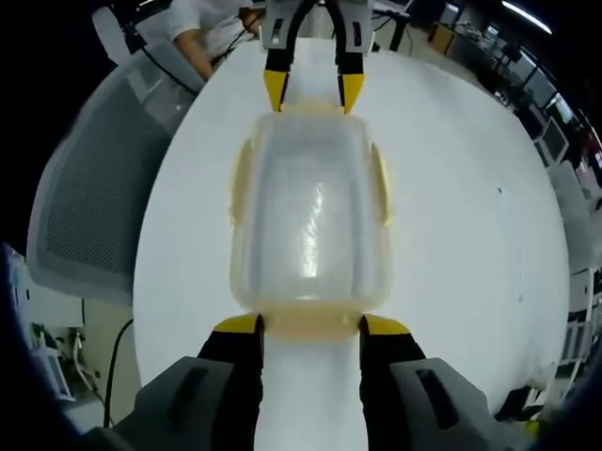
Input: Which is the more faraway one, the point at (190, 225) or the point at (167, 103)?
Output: The point at (167, 103)
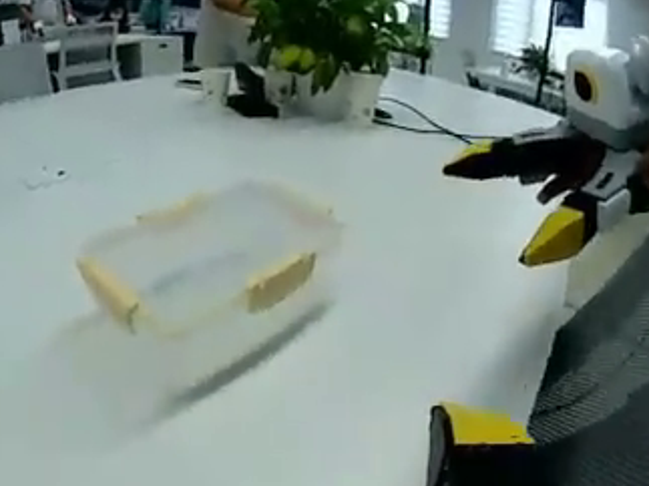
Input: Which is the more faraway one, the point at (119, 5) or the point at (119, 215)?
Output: The point at (119, 5)
